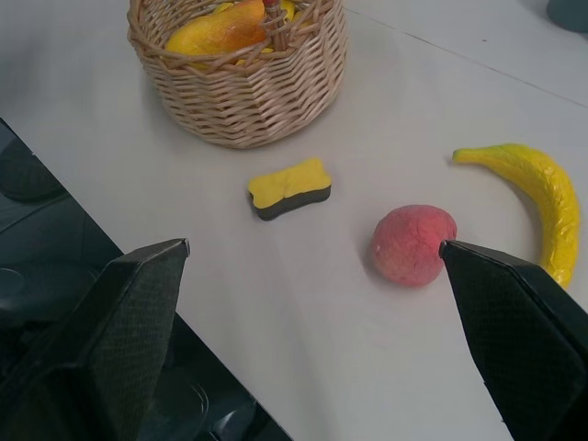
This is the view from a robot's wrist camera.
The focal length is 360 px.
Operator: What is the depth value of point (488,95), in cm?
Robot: 36.0 cm from the camera.
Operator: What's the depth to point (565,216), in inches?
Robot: 9.8 in.
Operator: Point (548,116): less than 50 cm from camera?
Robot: yes
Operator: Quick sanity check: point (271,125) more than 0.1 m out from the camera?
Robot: yes
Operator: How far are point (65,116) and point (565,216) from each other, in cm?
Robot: It comes to 51.9 cm.
